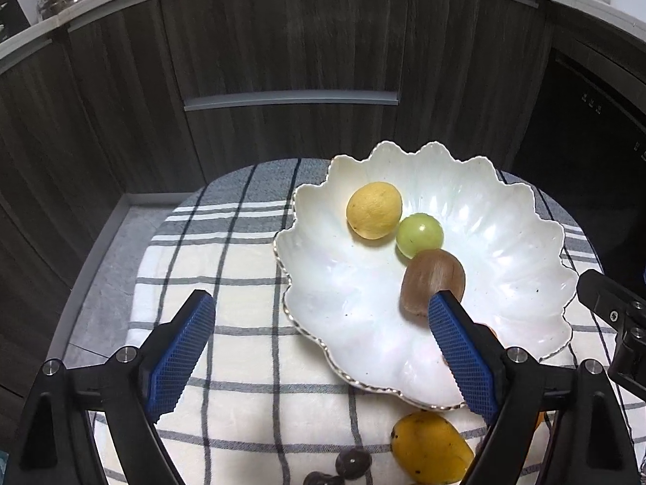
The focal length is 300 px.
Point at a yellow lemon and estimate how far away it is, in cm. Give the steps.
Position in the image: (375, 205)
Edges: (348, 223), (400, 197)
Span in the image = √((400 − 348)² + (223 − 197)²) = 58 px
Physical span ≈ 5.8 cm
Depth = focal length × physical span ÷ span in the image = 300 × 5.8 ÷ 58 = 30.0 cm
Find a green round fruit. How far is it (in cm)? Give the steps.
Position in the image: (418, 233)
Edges: (396, 242), (440, 225)
Span in the image = √((440 − 396)² + (242 − 225)²) = 47 px
Physical span ≈ 4.7 cm
Depth = focal length × physical span ÷ span in the image = 300 × 4.7 ÷ 47 = 30.0 cm
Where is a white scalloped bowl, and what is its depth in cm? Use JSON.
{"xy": [345, 280], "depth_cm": 28.4}
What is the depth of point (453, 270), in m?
0.237
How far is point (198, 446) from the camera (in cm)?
17.4
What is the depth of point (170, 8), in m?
0.538
